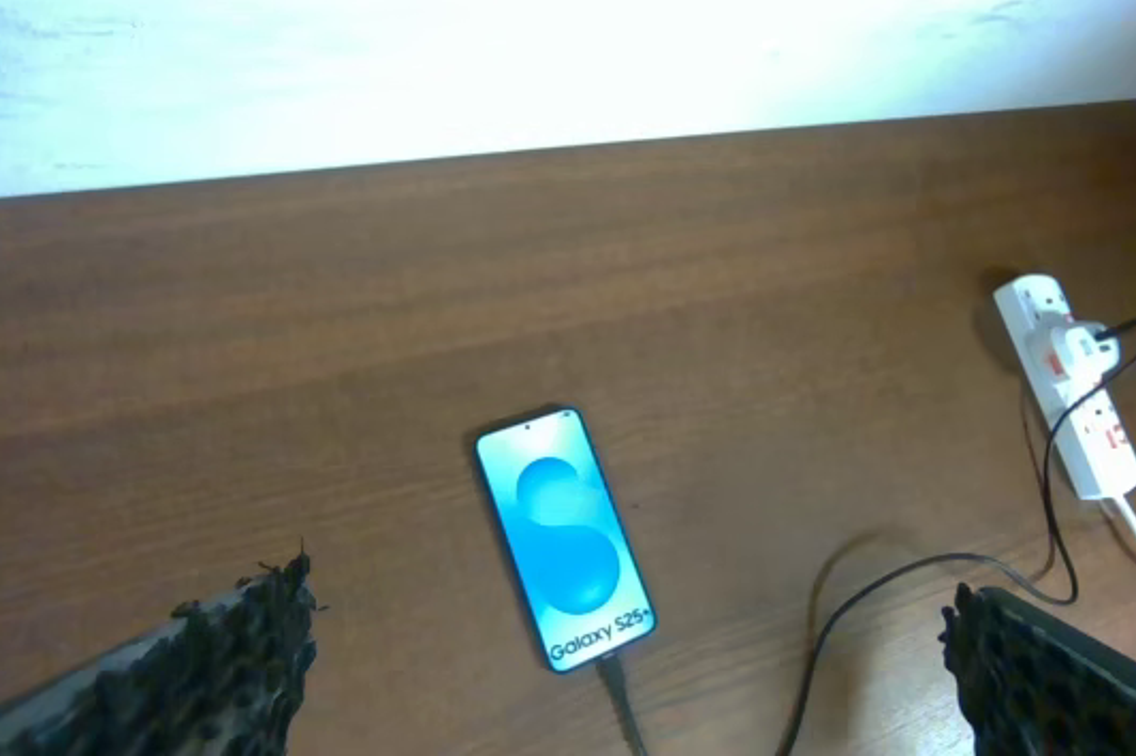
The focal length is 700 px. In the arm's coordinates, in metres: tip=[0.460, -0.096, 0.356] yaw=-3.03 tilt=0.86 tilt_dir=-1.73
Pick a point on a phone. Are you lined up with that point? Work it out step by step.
Phone: pixel (579, 573)
Where the gripper would land if lowered straight down: (464, 630)
Gap right in the picture ≈ 0.068 m
Gap up in the picture ≈ 0.036 m
Picture right, in the arm's axes = (cos(yaw), sin(yaw)) = (cos(-3.03), sin(-3.03)) = (-0.994, -0.111)
Picture up, in the arm's axes = (-sin(yaw), cos(yaw)) = (0.111, -0.994)
Move = gap right * picture right + gap up * picture up = 0.068 * (-0.994, -0.111) + 0.036 * (0.111, -0.994) = (-0.064, -0.043) m
Target = tip + move = (0.460, -0.096) + (-0.064, -0.043) = (0.396, -0.139) m
Length of the move = sqrt((-0.064)^2 + (-0.043)^2) = 0.077 m
Lined up (within 0.02 m)? 0.077 >= 0.02, so no
